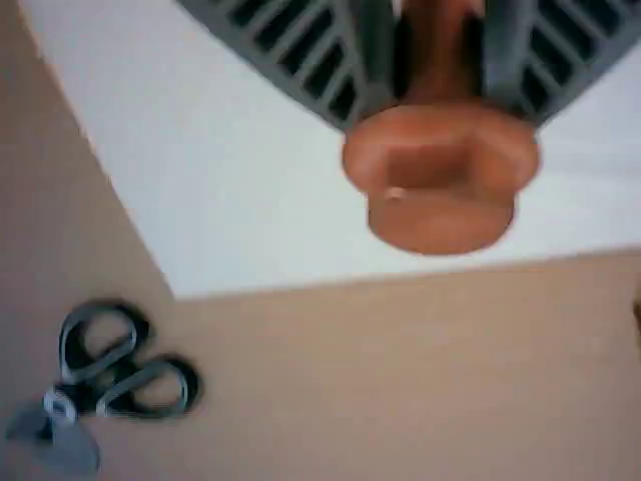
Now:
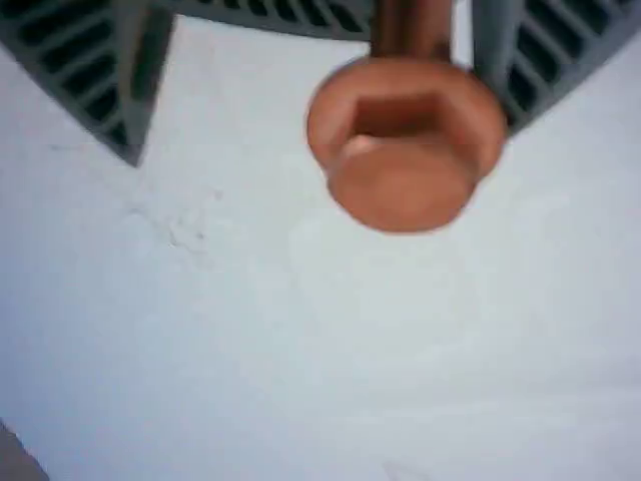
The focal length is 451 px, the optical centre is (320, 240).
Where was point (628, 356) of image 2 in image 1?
out of view
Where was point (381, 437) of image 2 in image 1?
out of view
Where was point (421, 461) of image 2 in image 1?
out of view
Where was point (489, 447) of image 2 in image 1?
out of view
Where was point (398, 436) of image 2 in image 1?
out of view
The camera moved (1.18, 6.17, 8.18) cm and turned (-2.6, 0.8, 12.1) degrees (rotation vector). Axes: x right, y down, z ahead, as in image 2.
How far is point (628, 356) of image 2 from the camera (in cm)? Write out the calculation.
In image 1: out of view, so can't triangulate
Depth by eye ≈ 27.4 cm
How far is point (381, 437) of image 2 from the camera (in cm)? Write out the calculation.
In image 1: out of view, so can't triangulate
Depth by eye ≈ 23.1 cm
